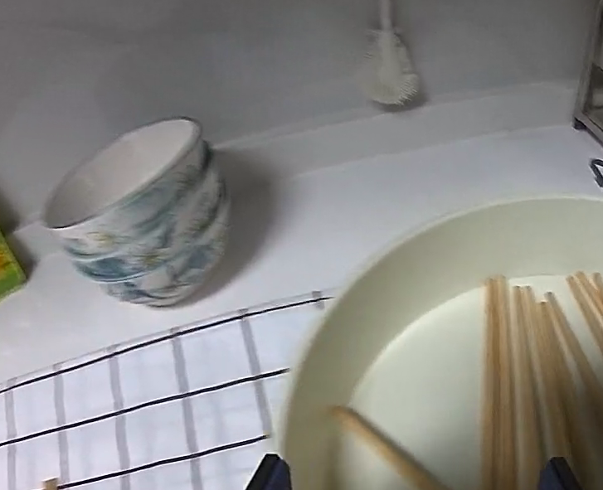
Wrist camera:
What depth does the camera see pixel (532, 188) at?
Depth: 0.386 metres.
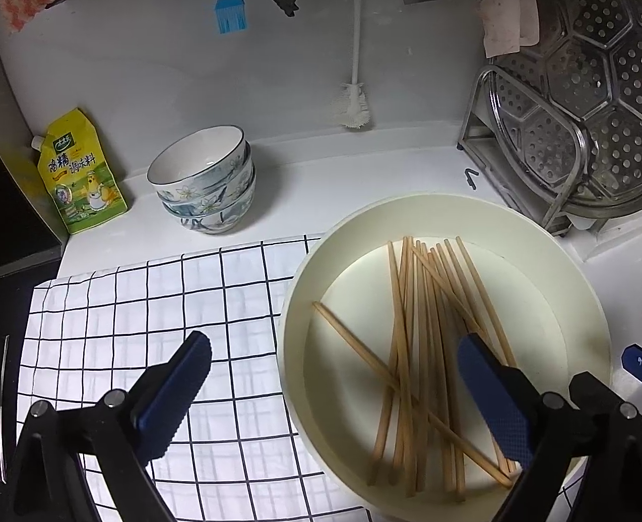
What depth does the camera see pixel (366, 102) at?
Depth: 0.376 metres.
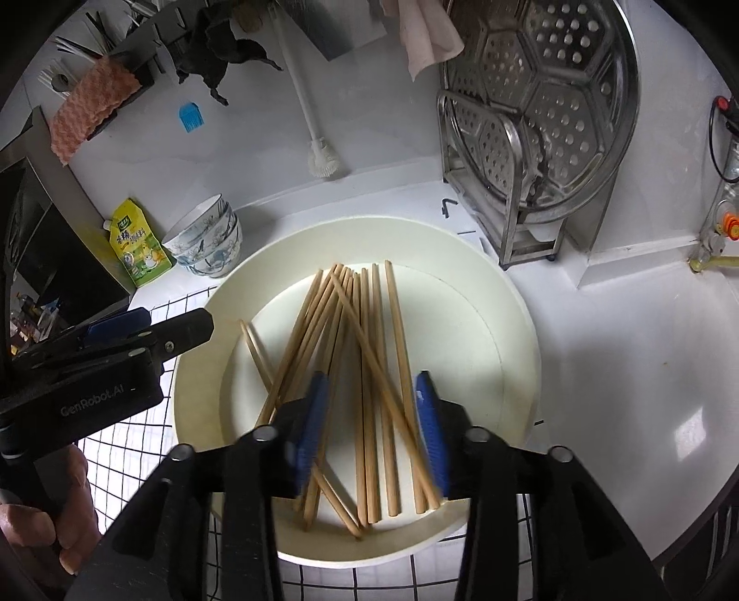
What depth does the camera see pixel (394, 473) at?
Depth: 0.184 metres.
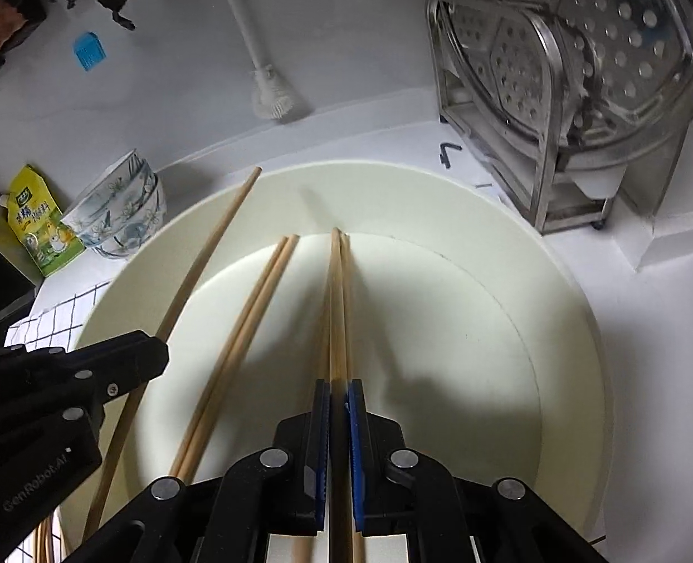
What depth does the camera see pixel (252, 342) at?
Depth: 0.210 metres.
